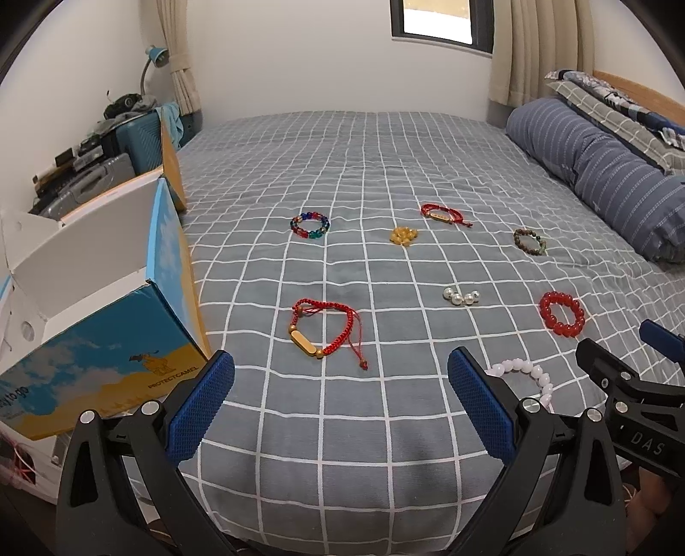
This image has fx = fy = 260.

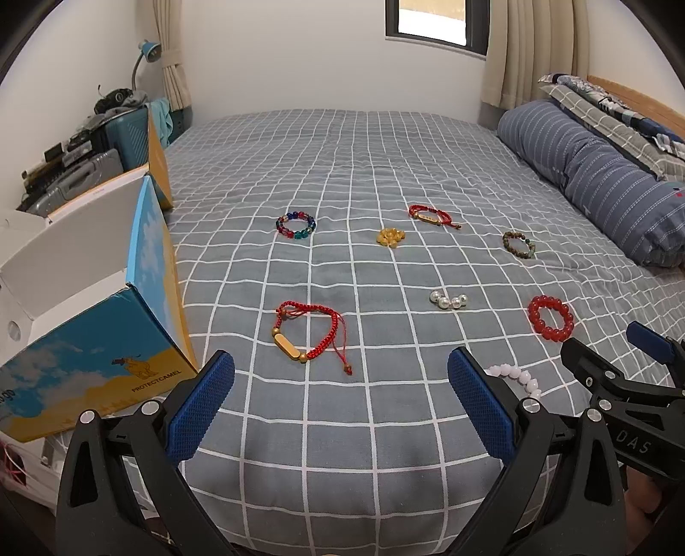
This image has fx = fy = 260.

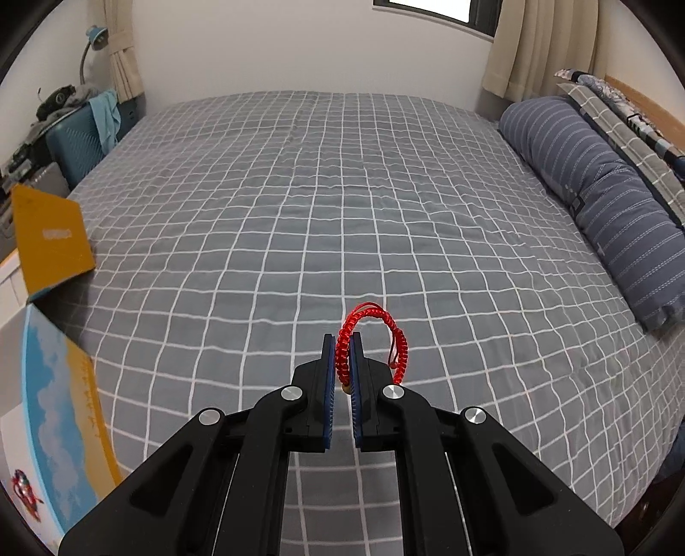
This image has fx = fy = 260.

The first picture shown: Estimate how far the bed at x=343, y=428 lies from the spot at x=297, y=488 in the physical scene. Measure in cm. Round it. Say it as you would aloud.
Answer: Six centimetres
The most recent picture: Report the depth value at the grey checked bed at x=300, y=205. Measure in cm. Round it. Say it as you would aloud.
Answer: Forty-two centimetres
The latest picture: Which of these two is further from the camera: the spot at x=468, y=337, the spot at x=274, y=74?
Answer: The spot at x=274, y=74
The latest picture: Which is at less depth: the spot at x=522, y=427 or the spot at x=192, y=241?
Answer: The spot at x=522, y=427
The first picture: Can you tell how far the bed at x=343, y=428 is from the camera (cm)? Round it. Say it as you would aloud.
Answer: Seventeen centimetres
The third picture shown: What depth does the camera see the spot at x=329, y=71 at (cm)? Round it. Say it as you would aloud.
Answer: Seventy-six centimetres
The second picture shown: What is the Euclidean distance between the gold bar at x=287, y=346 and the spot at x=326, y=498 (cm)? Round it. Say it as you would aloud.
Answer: Thirteen centimetres
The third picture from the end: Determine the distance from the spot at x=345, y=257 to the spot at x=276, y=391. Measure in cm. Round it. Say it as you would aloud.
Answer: Eighteen centimetres
